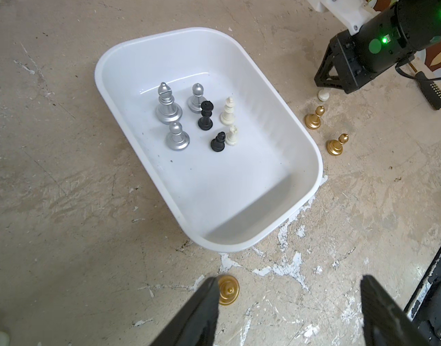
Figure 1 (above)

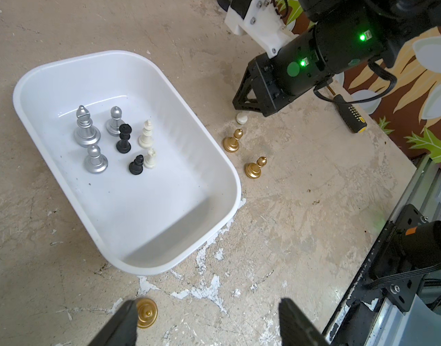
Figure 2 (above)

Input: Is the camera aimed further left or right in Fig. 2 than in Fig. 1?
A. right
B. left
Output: A
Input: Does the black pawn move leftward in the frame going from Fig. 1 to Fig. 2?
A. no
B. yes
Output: B
